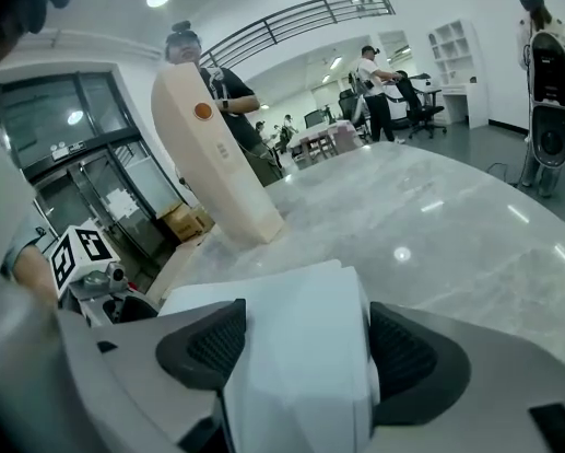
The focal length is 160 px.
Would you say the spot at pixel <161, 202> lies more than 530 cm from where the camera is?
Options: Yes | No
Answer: No
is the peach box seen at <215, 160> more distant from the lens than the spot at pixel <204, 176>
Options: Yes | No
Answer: No
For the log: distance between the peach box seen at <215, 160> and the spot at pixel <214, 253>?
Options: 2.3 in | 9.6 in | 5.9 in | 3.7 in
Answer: 9.6 in
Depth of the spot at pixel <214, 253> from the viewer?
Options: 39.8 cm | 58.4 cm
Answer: 39.8 cm
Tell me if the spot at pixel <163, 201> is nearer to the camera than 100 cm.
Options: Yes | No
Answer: No
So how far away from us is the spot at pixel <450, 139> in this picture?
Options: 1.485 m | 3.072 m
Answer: 1.485 m
